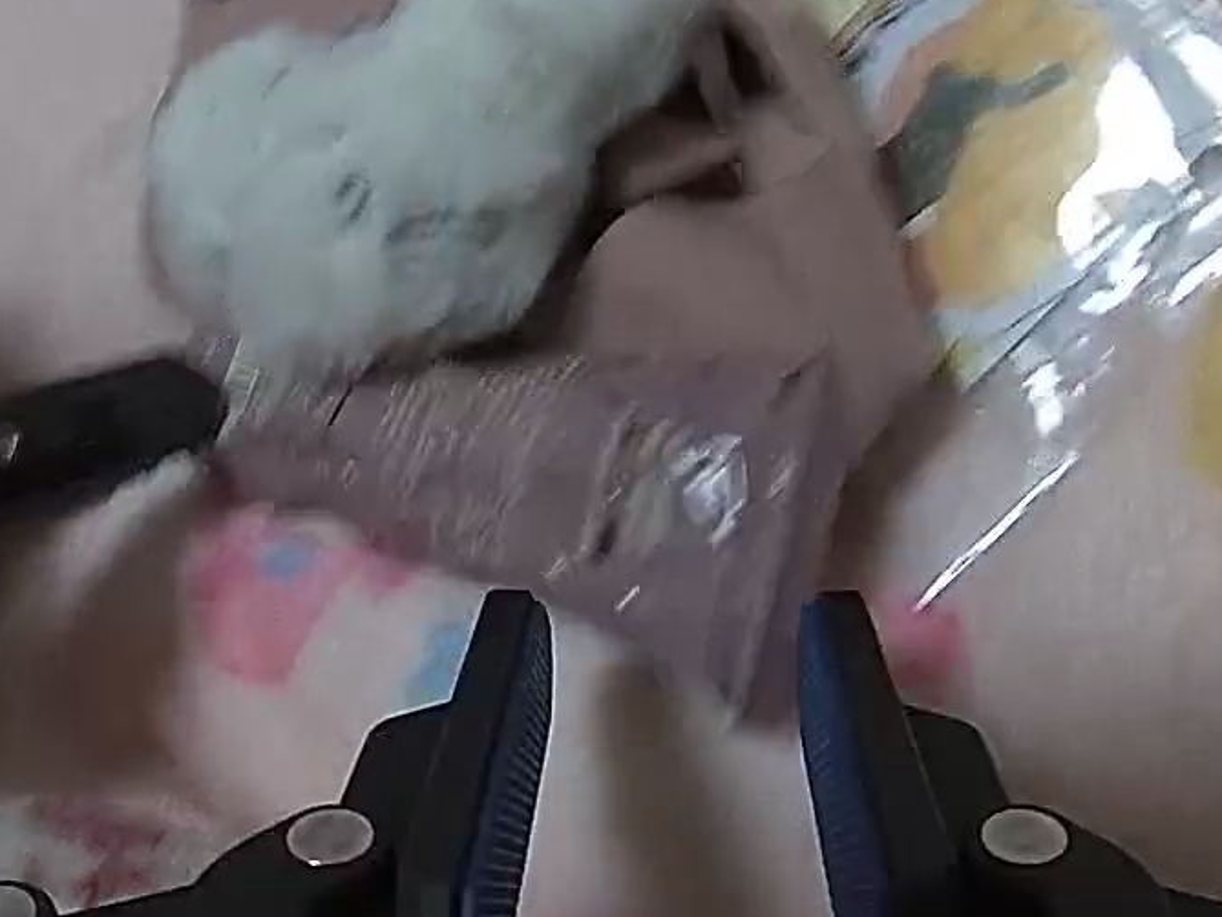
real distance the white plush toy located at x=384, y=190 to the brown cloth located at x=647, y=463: 4.9cm
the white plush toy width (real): 4.4cm
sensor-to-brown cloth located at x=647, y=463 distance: 13.4cm
